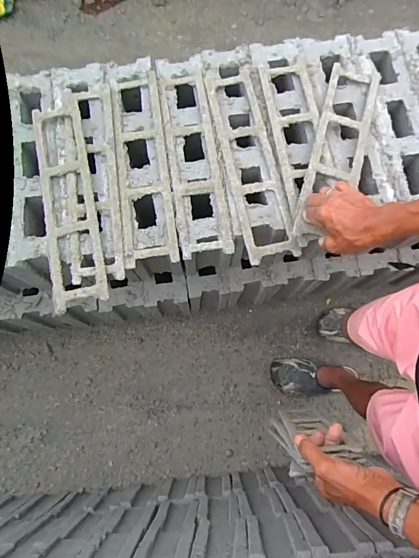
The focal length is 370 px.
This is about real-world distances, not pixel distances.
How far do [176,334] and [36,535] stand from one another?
0.65 m

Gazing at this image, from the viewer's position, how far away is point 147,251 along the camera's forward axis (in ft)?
2.07

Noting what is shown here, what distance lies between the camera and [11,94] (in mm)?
721

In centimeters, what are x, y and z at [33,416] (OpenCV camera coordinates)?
(-58.6, 45.8, 124.0)

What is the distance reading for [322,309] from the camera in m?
1.29

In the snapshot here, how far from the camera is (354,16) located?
1627 millimetres

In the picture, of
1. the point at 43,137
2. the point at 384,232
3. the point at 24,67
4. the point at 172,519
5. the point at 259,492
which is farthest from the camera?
the point at 24,67

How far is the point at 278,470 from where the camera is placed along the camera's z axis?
115.8 centimetres

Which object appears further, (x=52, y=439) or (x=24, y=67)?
(x=24, y=67)

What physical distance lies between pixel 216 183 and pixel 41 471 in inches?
43.79

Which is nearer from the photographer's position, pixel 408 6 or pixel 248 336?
pixel 248 336

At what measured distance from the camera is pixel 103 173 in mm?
669

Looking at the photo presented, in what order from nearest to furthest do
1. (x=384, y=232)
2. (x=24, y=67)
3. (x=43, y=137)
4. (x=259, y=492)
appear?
(x=384, y=232) → (x=43, y=137) → (x=259, y=492) → (x=24, y=67)

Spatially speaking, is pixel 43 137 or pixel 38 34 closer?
pixel 43 137

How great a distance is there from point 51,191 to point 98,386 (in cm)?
79.3

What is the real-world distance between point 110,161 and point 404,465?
687 millimetres

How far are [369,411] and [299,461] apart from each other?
0.27m

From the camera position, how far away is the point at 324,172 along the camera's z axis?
2.079 ft

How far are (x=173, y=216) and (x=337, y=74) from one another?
41.9cm

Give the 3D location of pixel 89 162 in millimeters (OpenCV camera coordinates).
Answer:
(-216, -210, 670)

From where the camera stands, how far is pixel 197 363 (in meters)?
1.26

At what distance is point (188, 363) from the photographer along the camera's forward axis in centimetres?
126.4

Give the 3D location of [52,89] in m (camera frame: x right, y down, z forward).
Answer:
(-0.305, -0.368, 0.721)
